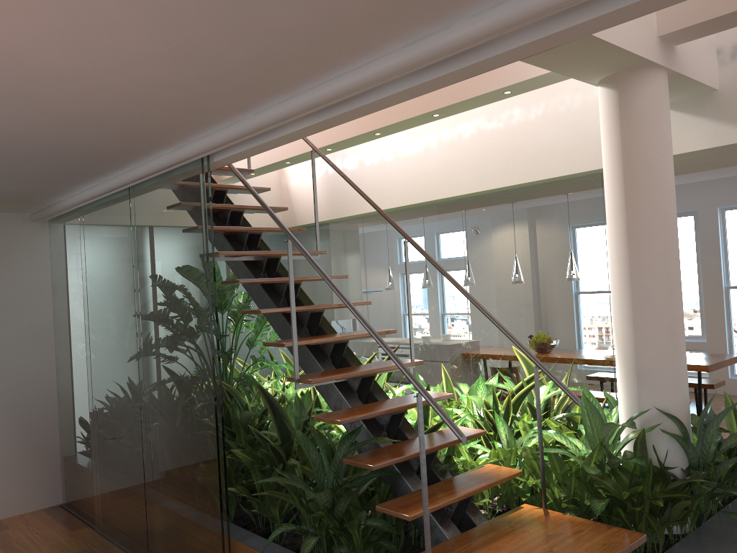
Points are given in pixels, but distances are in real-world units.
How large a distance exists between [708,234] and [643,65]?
19.2ft

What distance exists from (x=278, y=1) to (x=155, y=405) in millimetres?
2680

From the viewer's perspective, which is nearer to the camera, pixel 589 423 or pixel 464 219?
pixel 589 423

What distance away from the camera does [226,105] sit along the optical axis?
8.25 ft

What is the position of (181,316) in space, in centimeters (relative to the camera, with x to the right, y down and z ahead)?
(-99, 21, 338)

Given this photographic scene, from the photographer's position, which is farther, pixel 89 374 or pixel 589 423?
pixel 89 374

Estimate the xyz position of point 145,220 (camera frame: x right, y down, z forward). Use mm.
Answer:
(-1284, -322, 3679)

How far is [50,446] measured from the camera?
5111 millimetres

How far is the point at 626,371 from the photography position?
314 cm

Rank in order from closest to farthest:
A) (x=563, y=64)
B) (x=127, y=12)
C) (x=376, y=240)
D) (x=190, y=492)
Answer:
(x=127, y=12) → (x=563, y=64) → (x=190, y=492) → (x=376, y=240)

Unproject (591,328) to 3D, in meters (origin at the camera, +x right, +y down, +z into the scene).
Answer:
(1.51, 0.35, 4.32)

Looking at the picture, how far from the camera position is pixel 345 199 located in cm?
595

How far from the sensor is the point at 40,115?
8.22 ft

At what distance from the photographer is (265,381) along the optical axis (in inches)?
230

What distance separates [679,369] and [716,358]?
3.69 meters

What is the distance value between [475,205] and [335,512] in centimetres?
289

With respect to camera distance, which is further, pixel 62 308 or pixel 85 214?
pixel 62 308

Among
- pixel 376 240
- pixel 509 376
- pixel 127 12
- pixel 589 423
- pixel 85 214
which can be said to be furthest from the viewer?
pixel 376 240

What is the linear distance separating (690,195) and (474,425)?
5721 millimetres

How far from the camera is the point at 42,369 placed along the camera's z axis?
201 inches

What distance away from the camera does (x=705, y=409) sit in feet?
10.1

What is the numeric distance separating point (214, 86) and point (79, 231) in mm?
2839

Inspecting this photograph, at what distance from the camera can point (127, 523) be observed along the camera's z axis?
4.04 m
